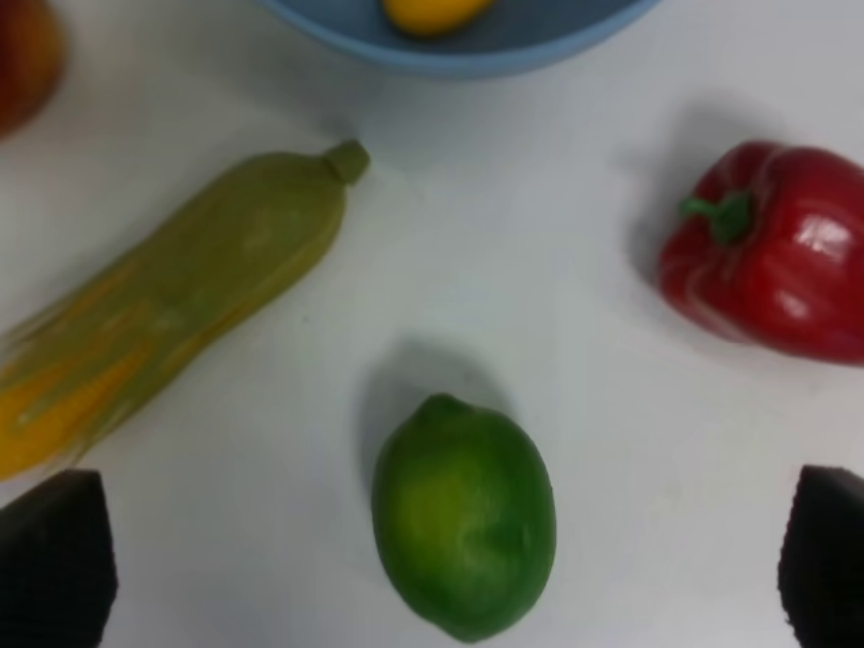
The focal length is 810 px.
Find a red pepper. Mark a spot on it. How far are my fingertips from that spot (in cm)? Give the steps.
Where the fingertips would meet: at (460, 538), depth ≈ 12.0 cm
Red pepper: at (763, 262), depth ≈ 23.1 cm
Ahead = object depth - fingertip depth = 23.1 - 12.0 = 11.1 cm
Right of the fingertips ≈ 9.0 cm
Down from the fingertips ≈ -4.9 cm
Distance = sqrt(ahead^2 + right^2 + down^2) = sqrt(11.1^2 + 9.0^2 + (-4.9)^2) = 15.1 cm
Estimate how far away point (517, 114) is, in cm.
29.8
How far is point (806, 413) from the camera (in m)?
0.296
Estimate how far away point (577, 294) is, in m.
0.298
